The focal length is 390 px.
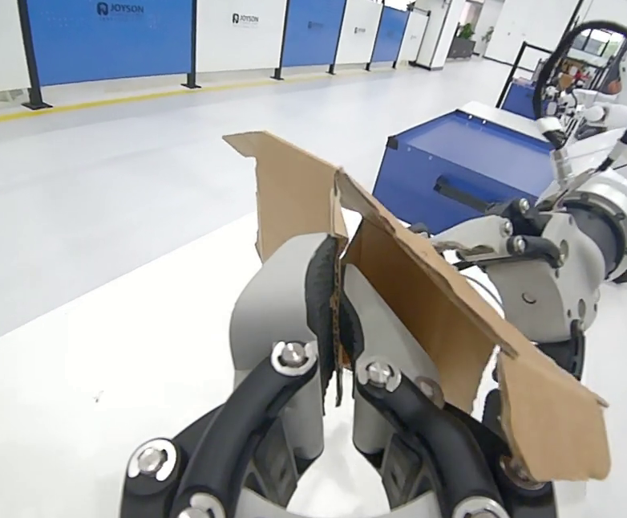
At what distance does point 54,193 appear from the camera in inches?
72.28

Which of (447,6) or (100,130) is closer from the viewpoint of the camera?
(100,130)

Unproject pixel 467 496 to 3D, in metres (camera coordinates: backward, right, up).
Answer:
(-0.061, 0.026, -0.040)

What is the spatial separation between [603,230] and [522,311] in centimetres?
9.0

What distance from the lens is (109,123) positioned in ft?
8.401

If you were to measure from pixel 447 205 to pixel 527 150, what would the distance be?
0.445 meters

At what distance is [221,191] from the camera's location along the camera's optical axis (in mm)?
2147

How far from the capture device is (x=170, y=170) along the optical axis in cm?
223.0

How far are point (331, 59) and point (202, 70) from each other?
2.085 meters

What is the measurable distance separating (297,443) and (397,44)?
6939 millimetres

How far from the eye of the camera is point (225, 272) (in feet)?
1.843

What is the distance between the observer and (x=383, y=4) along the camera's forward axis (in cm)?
528.6

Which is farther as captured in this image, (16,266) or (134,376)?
(16,266)

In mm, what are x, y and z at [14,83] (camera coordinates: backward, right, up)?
(-2357, -1815, 1061)

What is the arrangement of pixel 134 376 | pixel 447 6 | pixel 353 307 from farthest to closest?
pixel 447 6 > pixel 134 376 > pixel 353 307

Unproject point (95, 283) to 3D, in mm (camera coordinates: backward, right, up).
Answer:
(-1424, -797, -88)

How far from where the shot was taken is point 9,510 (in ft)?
0.924

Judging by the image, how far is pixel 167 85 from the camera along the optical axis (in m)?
3.376

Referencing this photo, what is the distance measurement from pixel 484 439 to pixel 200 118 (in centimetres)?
324.0

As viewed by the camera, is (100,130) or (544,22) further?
(544,22)

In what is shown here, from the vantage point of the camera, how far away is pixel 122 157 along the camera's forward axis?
88.18 inches

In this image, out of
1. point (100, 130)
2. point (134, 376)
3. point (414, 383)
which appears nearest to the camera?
point (414, 383)

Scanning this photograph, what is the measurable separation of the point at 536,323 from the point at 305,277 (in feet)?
0.590
